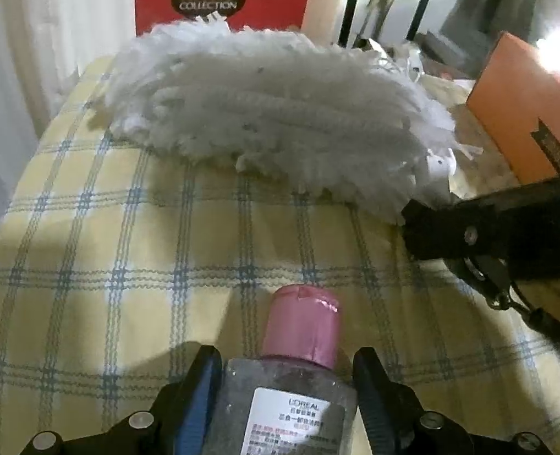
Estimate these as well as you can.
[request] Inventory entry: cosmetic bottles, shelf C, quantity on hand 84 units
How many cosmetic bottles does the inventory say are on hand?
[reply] 84 units
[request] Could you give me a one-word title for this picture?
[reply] Tabletop
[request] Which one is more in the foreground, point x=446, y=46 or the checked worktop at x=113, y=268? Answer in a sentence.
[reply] It's the checked worktop at x=113, y=268.
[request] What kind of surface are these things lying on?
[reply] They are on a yellowish surface with a checked pattern of dark bluish lines.
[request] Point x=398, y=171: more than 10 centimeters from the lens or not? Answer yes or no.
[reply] yes
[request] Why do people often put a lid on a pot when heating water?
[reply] A lid keeps heat and steam in, so the water boils sooner.
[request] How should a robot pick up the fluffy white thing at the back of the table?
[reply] Grip it gently around its thicker middle, since the soft fluff squashes easily.
